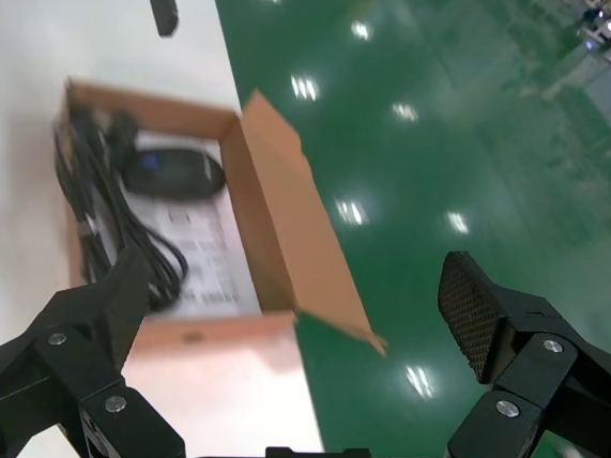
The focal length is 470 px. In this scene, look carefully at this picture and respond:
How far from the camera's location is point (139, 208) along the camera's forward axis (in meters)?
0.40

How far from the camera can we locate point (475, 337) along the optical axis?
0.13 m

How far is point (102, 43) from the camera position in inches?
19.29

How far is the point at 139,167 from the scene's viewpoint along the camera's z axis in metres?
0.40

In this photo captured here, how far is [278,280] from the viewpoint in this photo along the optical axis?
1.281 ft

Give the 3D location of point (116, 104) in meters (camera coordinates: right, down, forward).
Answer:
(-0.170, -0.112, 0.407)

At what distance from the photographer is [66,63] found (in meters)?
0.45

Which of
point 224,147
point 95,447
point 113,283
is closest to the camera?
point 95,447

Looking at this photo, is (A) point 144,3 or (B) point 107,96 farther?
(A) point 144,3

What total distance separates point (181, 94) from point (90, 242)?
23.3 cm

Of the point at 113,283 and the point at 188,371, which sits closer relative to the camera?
the point at 113,283

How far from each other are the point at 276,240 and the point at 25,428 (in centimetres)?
31.1

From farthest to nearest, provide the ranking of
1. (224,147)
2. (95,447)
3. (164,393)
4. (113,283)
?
(224,147), (164,393), (113,283), (95,447)

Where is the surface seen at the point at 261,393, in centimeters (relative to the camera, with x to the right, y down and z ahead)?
(-3.6, 13.3, 37.4)

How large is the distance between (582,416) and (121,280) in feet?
0.36

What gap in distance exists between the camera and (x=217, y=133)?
0.48 metres

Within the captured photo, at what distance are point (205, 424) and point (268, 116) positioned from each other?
33.9 cm

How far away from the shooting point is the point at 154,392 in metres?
0.33

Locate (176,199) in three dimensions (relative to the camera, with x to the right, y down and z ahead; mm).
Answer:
(-117, -26, 412)

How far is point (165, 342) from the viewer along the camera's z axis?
0.35 metres

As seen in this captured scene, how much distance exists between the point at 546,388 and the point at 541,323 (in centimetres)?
2.8

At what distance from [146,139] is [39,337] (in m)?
0.38

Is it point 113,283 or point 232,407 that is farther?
point 232,407
